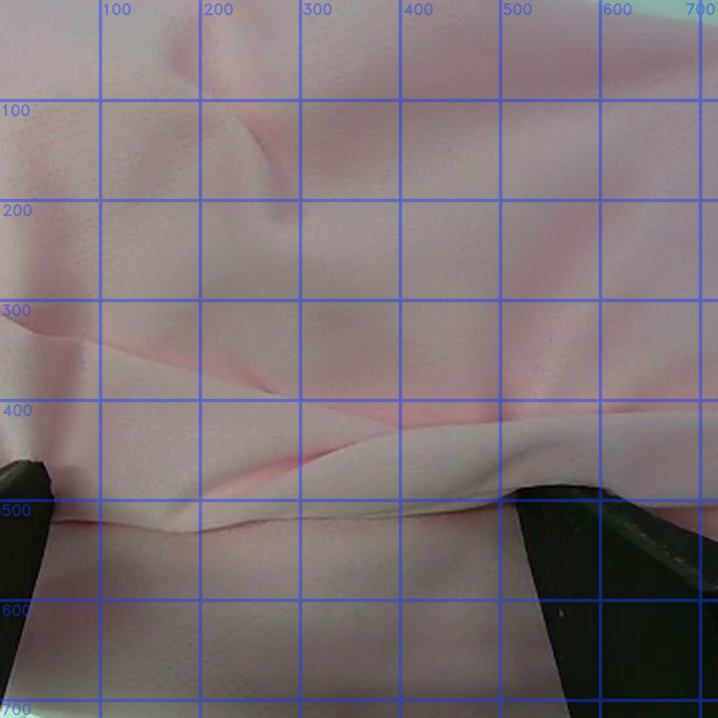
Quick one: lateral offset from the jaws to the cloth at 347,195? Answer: 1.3 cm to the right
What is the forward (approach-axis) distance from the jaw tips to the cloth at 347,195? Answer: Approximately 4.5 cm
